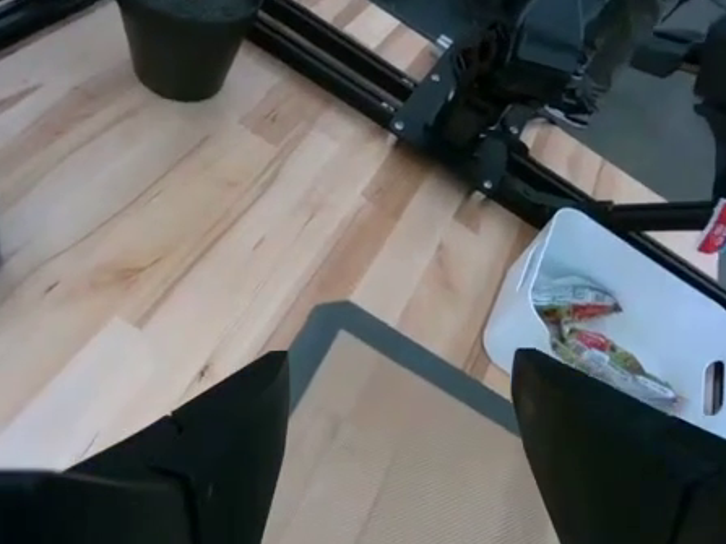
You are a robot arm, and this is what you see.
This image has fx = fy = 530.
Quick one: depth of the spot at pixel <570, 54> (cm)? 43.8 cm
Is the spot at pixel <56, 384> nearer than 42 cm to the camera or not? yes
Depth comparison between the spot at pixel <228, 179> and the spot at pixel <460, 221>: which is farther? the spot at pixel <460, 221>
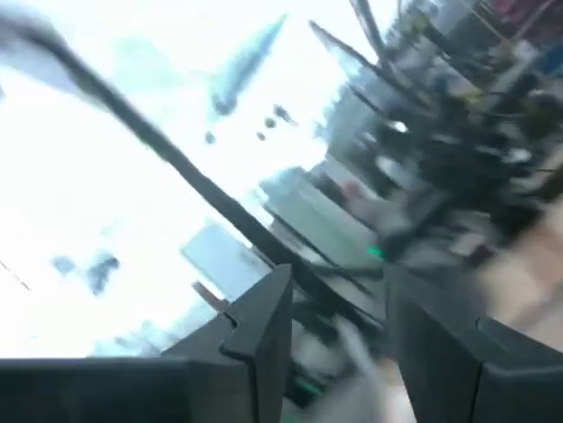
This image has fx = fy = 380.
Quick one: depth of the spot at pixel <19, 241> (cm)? 293.2 cm
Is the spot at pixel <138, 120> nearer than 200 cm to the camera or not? yes
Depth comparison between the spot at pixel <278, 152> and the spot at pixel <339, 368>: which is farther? the spot at pixel <278, 152>
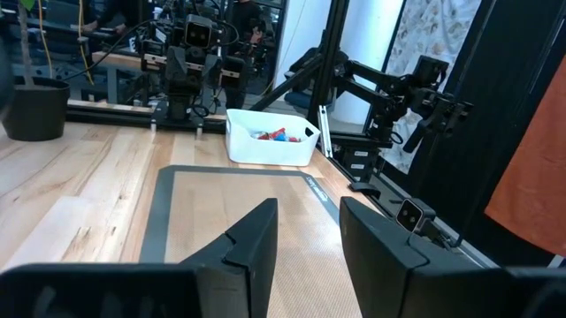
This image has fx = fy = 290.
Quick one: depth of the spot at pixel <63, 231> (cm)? 33.0 cm
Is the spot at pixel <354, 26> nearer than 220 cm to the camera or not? no
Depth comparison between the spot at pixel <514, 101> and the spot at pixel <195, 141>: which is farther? the spot at pixel <514, 101>
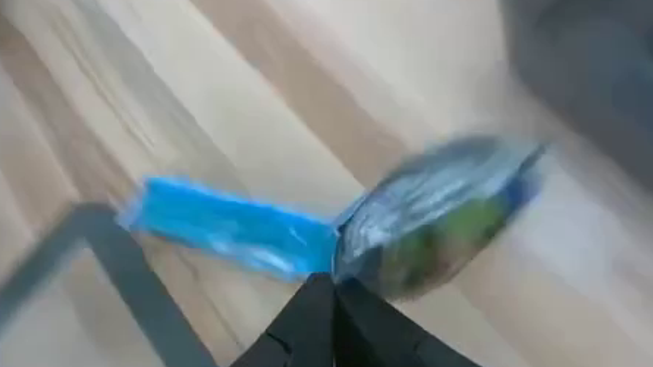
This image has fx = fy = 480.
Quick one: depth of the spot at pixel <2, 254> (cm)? 30.2 cm
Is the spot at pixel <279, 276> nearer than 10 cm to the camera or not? no
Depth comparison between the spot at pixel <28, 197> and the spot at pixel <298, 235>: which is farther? the spot at pixel <28, 197>
